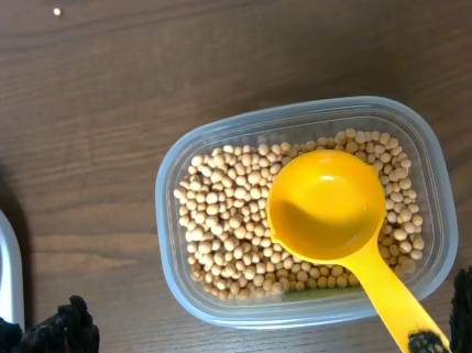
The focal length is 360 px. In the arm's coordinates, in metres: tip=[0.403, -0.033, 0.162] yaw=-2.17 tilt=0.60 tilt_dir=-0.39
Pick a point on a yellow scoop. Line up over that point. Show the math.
Yellow scoop: at (326, 208)
Where the gripper would land: (288, 287)
Gap right in the image ≈ 0.023 m
Gap up in the image ≈ 0.046 m
Image right, in the arm's axes = (cos(yaw), sin(yaw)) = (cos(-2.17), sin(-2.17)) = (-0.564, -0.826)
Image up, in the arm's axes = (-sin(yaw), cos(yaw)) = (0.826, -0.564)
Move = gap right · image right + gap up · image up = 0.023 · (-0.564, -0.826) + 0.046 · (0.826, -0.564) = (0.025, -0.045) m
Goal = tip + move = (0.403, -0.033) + (0.025, -0.045) = (0.428, -0.078) m
Length of the move = √(0.025² + (-0.045)²) = 0.051 m
Already lined up (within 0.02 m)? 0.051 ≥ 0.02, so no
